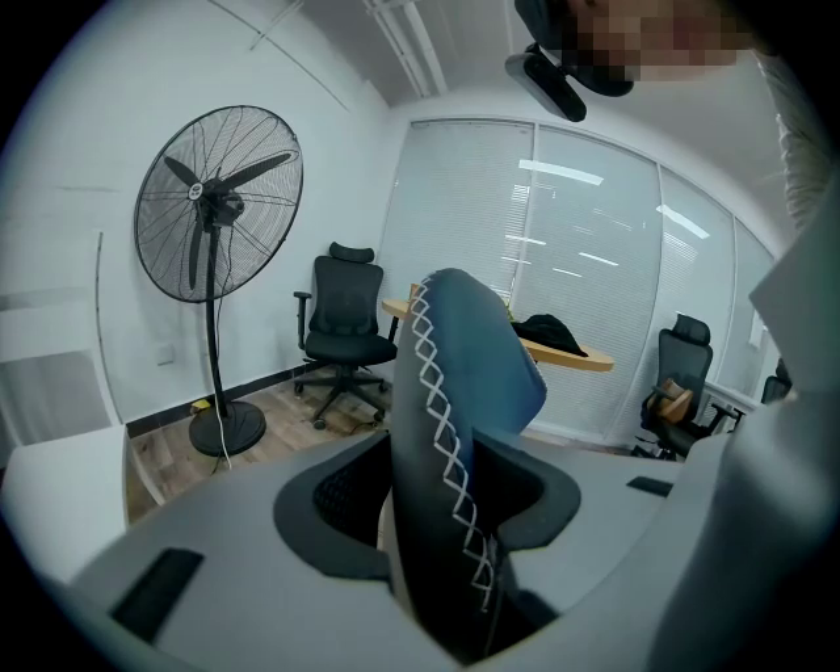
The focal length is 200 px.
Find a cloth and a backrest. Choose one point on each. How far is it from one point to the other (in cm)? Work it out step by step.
Cloth: at (544, 330), depth: about 50.2 cm
Backrest: at (345, 285), depth: about 132.7 cm
Difference in the image plane: about 93.8 cm
Depth difference = 132.7 - 50.2 = 82.5 cm
Total distance = sqrt(difference in the image plane^2 + depth difference^2) = sqrt(93.8^2 + 82.5^2) = 124.9 cm
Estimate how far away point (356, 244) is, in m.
1.50
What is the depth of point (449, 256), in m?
1.34
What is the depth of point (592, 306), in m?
1.07
